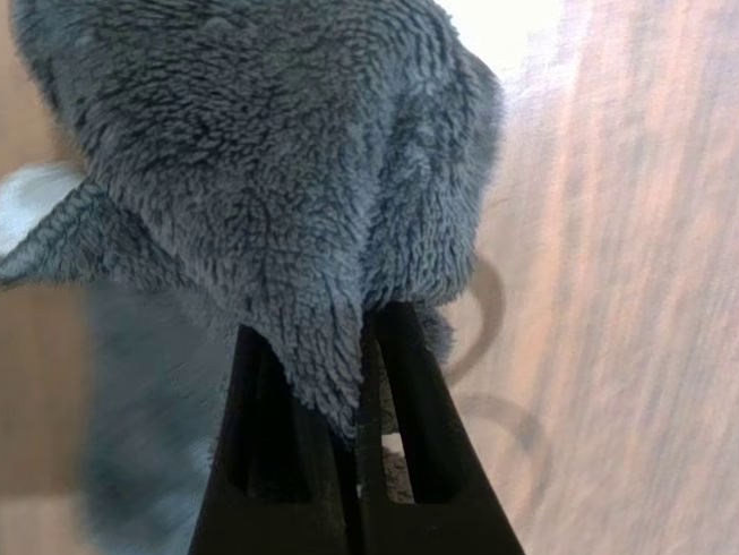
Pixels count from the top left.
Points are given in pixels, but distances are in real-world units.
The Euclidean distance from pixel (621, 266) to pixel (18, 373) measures 170 mm.
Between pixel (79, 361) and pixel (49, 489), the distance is 45 mm.
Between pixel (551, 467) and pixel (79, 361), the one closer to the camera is pixel (79, 361).
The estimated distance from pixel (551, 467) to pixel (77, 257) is 159 mm.
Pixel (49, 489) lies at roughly 203 mm from the camera.
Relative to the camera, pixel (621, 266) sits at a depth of 215 mm.
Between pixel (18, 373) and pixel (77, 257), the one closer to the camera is pixel (77, 257).
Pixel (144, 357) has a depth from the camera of 189 mm.
